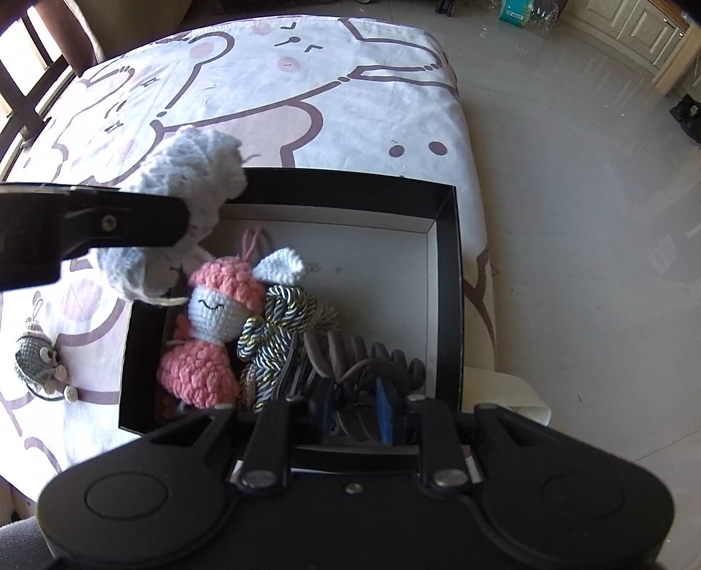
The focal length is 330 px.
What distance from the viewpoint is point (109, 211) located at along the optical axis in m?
0.072

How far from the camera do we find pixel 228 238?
9.92 inches

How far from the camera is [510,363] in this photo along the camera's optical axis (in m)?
0.417

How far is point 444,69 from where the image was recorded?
1.194ft

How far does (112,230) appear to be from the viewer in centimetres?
7.6

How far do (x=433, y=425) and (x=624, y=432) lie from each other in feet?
1.873

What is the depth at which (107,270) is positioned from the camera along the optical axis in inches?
3.87

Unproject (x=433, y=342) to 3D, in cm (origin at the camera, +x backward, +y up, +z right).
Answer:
(-23.5, -2.8, 5.6)

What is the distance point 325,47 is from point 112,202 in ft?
1.417

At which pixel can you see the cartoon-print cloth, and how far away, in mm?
[306, 65], 334 mm

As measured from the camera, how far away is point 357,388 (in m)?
0.145

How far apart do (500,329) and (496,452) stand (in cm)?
40.4

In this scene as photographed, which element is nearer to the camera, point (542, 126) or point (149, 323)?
point (149, 323)

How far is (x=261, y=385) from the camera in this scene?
0.195 m

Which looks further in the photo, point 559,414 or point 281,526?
point 559,414

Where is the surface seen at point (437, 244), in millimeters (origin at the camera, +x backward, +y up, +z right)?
(-231, 44, 59)

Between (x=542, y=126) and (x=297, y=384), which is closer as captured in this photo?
(x=297, y=384)

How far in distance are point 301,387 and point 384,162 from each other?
0.216 meters
